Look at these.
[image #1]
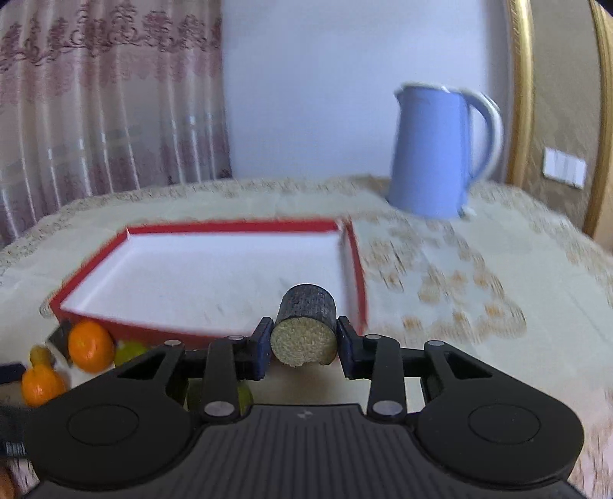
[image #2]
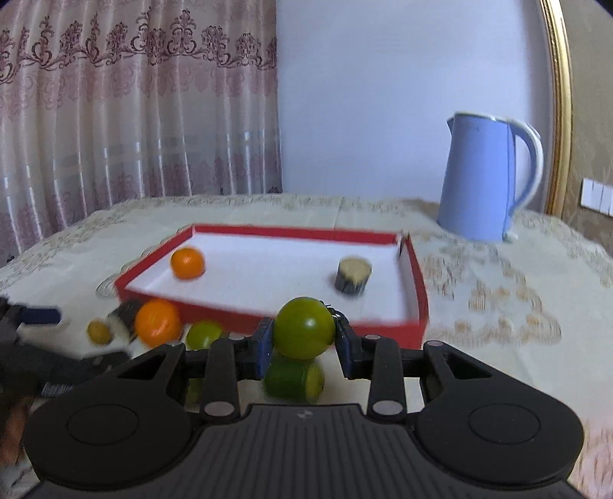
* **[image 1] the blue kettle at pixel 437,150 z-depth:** 40.7 centimetres
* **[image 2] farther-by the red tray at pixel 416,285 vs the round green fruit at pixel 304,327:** 14.5 centimetres
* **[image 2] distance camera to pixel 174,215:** 58.3 centimetres
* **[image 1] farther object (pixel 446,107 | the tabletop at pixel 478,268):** pixel 446,107
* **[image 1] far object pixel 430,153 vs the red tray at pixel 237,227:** pixel 430,153
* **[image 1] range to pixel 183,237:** 36.3 centimetres
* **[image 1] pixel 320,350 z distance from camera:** 11.8 centimetres
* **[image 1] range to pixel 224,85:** 115.2 centimetres
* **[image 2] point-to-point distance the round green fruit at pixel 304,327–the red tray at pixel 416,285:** 18.4 centimetres
